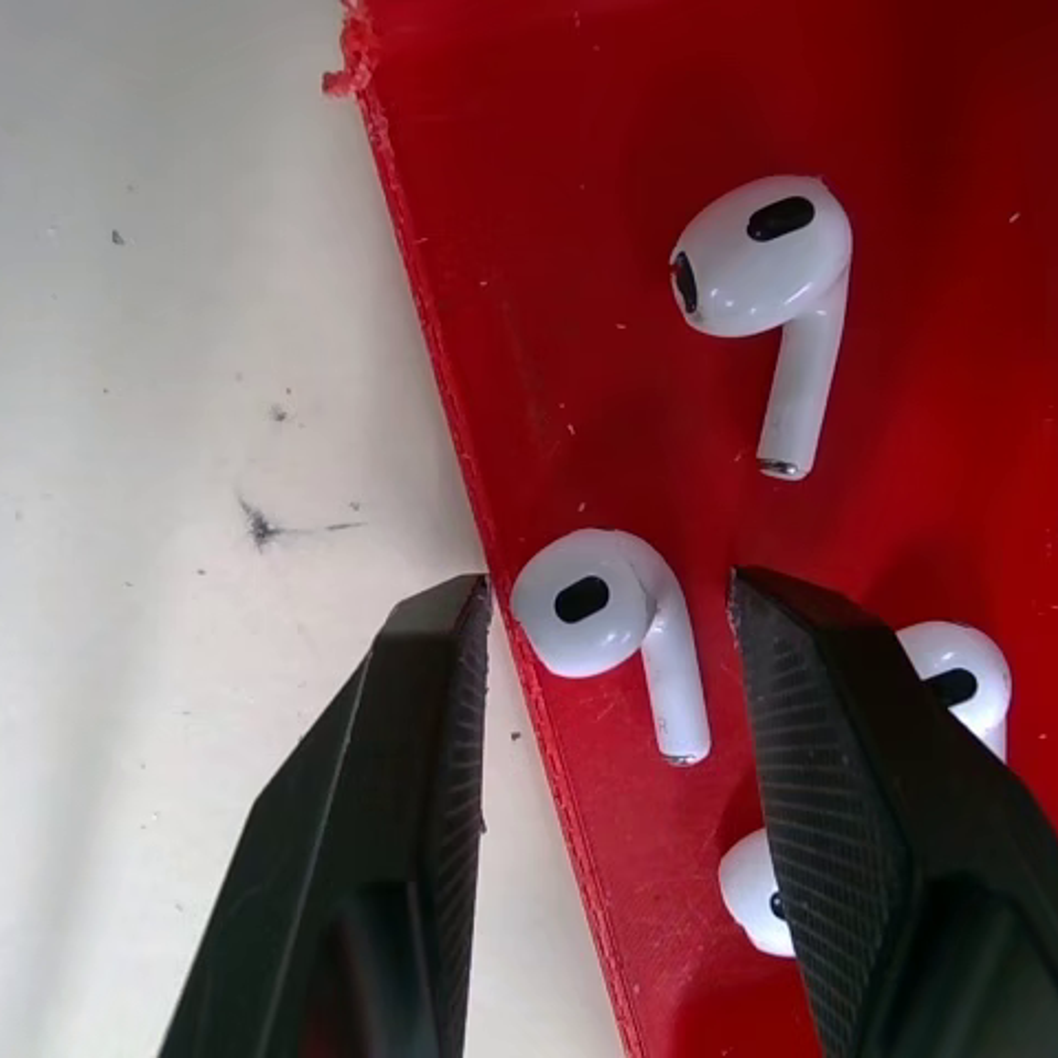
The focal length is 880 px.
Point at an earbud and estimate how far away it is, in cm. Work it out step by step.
Position in the image: (763, 258)
Edges: (685, 318), (841, 332)
Apparent size = √((841 − 685)² + (332 − 318)²) = 157 px
True size ≈ 1.7 cm
Distance from the camera = focal length × true size / apparent size = 880 × 1.7 / 157 = 9.5 cm
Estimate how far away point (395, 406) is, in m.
0.103
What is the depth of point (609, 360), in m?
0.099
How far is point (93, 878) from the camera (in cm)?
11.8
